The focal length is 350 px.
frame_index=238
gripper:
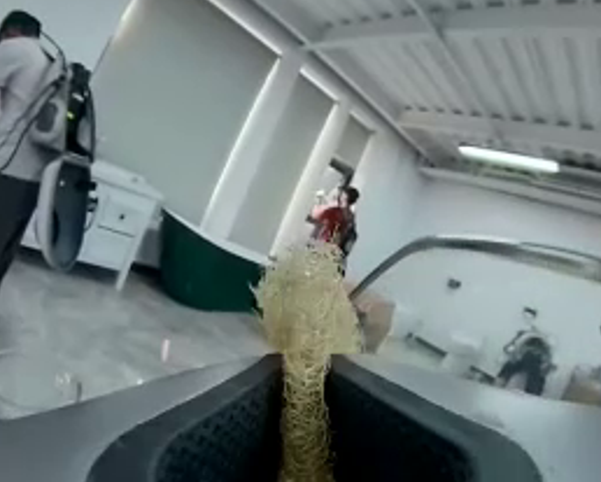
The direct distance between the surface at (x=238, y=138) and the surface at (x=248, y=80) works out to 0.60m.
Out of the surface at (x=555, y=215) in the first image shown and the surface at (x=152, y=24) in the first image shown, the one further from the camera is the surface at (x=555, y=215) in the first image shown.
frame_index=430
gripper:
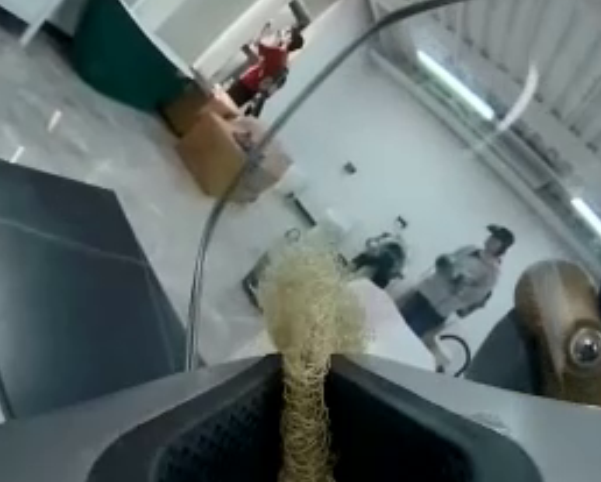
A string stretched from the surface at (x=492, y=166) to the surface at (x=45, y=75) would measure 4.68m.
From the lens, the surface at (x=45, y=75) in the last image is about 1.72m away.
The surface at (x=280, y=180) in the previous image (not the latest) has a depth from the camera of 3.91m.
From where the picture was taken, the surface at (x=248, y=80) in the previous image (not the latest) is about 3.26m away.
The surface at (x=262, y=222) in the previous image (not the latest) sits 3.92m from the camera.
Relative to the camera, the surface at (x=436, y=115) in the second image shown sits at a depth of 4.28m.
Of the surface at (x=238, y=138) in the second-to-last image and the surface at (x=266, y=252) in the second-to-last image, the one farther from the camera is the surface at (x=266, y=252) in the second-to-last image.
